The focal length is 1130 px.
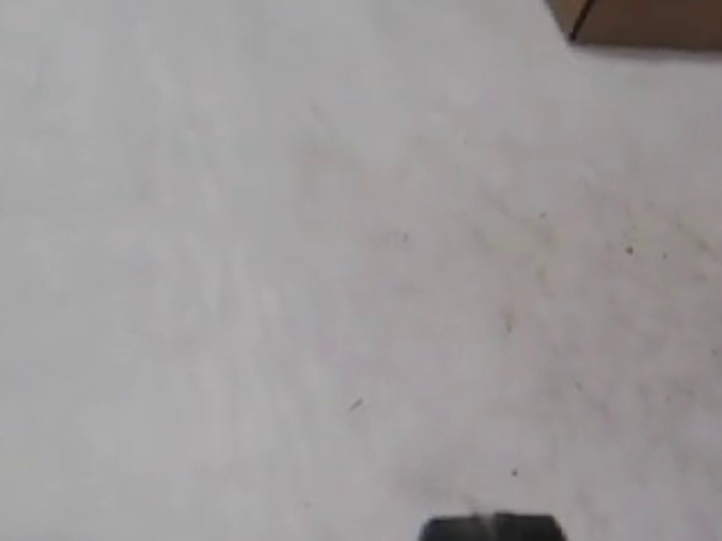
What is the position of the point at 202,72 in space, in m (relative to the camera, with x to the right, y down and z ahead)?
(-0.054, -0.068, 0.398)

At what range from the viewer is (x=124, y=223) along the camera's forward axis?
1.135 ft

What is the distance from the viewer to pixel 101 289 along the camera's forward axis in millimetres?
328

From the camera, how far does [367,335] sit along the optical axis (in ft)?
1.138

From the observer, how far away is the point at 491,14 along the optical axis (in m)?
0.476

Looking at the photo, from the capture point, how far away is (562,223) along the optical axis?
0.407 meters

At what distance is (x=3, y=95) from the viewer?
0.364 metres

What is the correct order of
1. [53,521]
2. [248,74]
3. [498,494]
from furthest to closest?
[248,74], [498,494], [53,521]

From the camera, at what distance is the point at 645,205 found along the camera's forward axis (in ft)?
1.408

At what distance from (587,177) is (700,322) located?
7.2 cm

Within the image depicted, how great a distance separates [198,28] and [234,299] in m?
0.120

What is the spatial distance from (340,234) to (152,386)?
3.40 inches

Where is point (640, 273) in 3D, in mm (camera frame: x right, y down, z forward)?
(102, 1, 404)

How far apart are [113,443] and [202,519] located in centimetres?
3.0

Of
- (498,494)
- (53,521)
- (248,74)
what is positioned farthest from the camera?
(248,74)

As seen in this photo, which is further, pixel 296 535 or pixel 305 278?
pixel 305 278

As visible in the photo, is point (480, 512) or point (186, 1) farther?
point (186, 1)

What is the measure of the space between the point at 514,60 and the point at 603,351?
0.146 meters

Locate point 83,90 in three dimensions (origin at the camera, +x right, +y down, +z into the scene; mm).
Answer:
(-88, -58, 375)

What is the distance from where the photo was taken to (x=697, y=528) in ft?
1.110

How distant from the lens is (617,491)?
0.338 metres

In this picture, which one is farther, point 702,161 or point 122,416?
point 702,161
